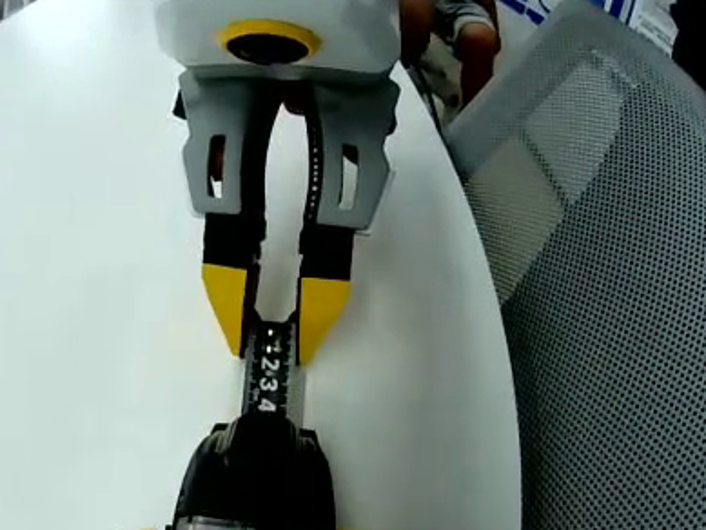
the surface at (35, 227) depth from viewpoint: 215 mm.
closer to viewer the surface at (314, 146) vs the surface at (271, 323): The surface at (314, 146).
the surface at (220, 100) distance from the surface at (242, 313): 96 mm.
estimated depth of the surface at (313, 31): 92 mm.
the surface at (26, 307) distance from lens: 177 mm.
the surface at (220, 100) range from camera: 147 mm.
